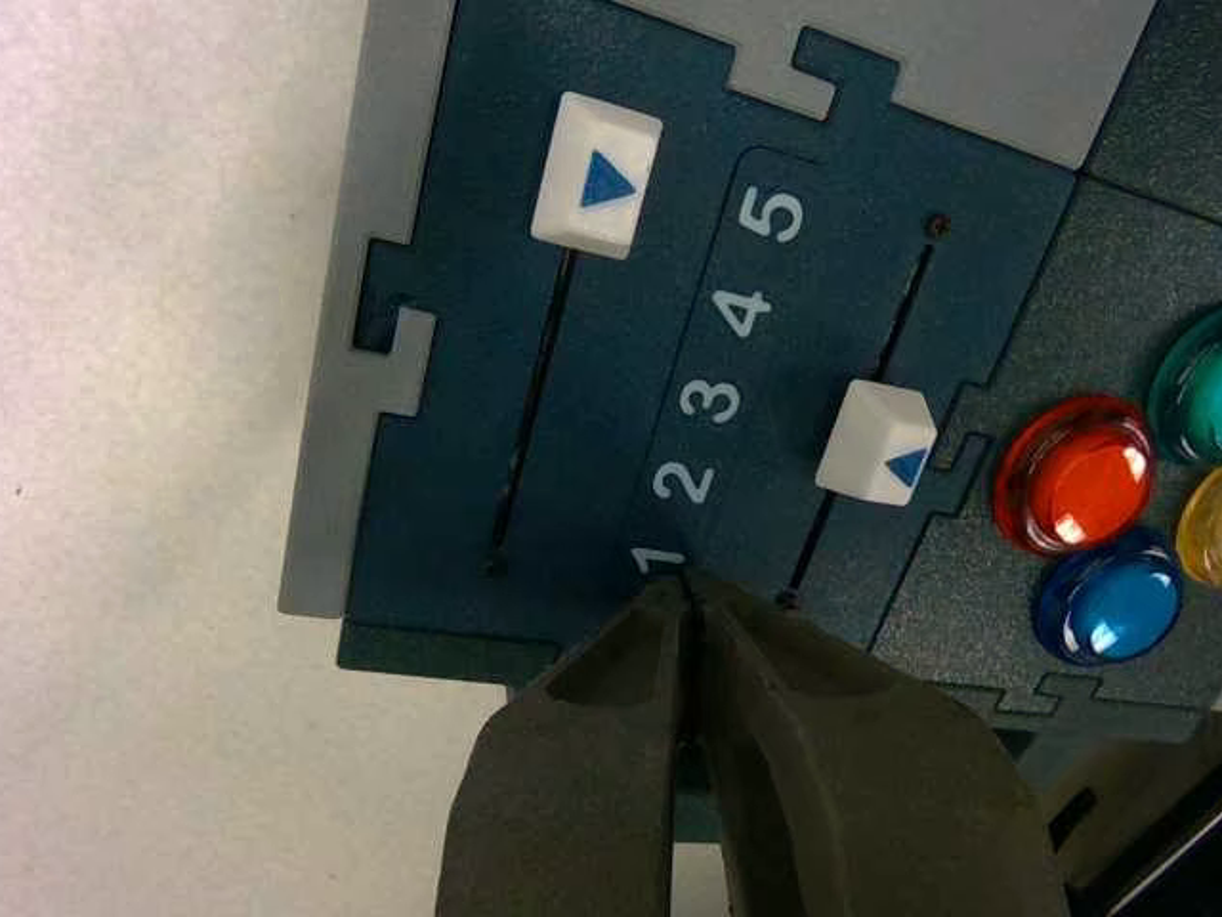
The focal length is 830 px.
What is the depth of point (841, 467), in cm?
13.5
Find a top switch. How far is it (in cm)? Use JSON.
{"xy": [604, 134], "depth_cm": 10.0}
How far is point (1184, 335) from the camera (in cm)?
15.0
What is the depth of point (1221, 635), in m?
0.19
